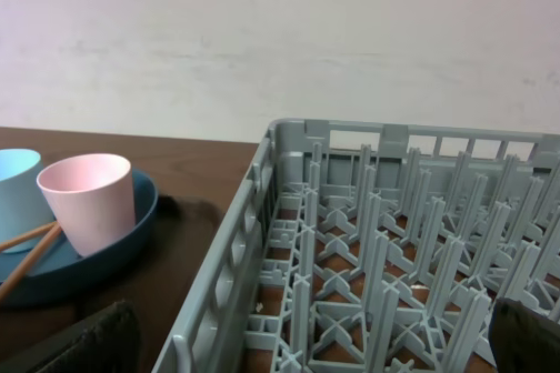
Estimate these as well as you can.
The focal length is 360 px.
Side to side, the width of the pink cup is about 69 millimeters.
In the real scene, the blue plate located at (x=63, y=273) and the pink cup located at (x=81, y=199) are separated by 60 millimeters, point to point.
